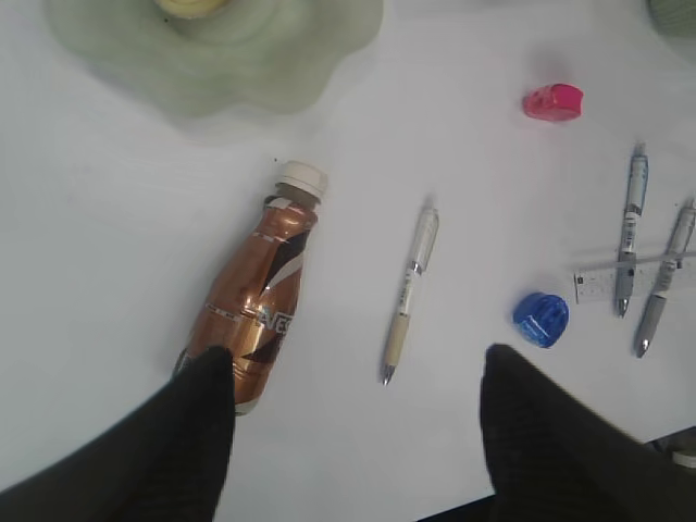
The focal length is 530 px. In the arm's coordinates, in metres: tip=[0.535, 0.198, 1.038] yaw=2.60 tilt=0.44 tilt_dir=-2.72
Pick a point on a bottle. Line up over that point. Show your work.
Bottle: at (255, 300)
Spot straight below the gripper: (262, 292)
Offset right in the picture ≈ -0.004 m
Offset up in the picture ≈ -0.005 m
Picture right, in the arm's axes = (cos(yaw), sin(yaw)) = (cos(2.60), sin(2.60)) = (-0.857, 0.516)
Picture up, in the arm's axes = (-sin(yaw), cos(yaw)) = (-0.516, -0.857)
Move = offset right * picture right + offset up * picture up = -0.004 * (-0.857, 0.516) + (-0.005) * (-0.516, -0.857) = (0.006, 0.002) m
New position = tip + move = (0.535, 0.198) + (0.006, 0.002) = (0.541, 0.200) m
Distance to move = sqrt(0.006^2 + 0.002^2) = 0.006 m
Lined up to begin with (within 0.02 m)? 0.006 < 0.02, so yes
